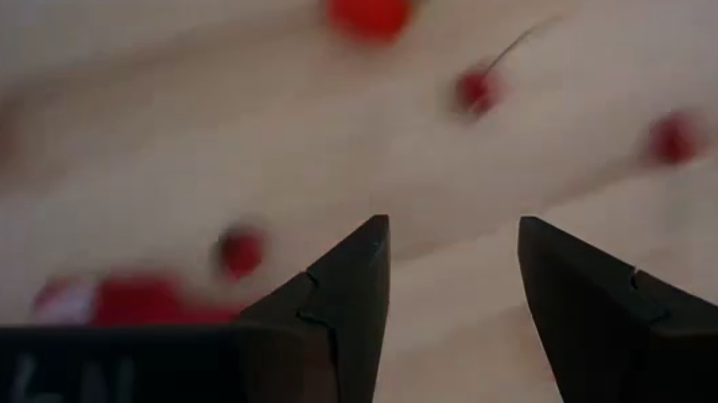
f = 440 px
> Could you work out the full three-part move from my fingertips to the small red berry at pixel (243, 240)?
Left 9.8cm / down 5.6cm / forward 9.7cm
